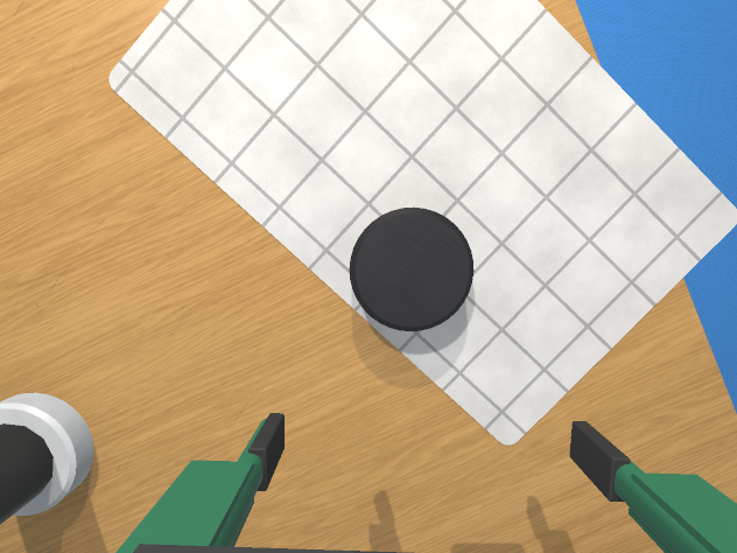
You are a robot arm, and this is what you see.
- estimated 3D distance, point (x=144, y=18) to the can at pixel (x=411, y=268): 26.2 centimetres
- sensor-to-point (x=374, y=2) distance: 26.0 centimetres
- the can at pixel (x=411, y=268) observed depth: 24.4 centimetres
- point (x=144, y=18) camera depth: 26.0 centimetres
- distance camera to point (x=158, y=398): 28.8 centimetres
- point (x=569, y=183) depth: 27.4 centimetres
